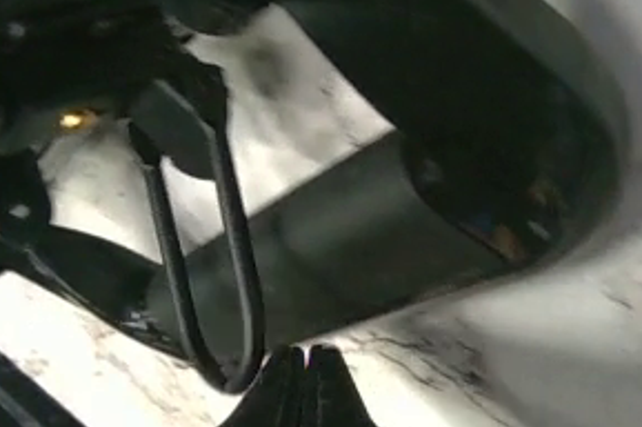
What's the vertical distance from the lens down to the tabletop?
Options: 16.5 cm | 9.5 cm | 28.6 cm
9.5 cm
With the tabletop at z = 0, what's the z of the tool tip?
1.8 cm
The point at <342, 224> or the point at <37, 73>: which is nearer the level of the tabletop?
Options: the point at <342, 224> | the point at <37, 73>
the point at <342, 224>
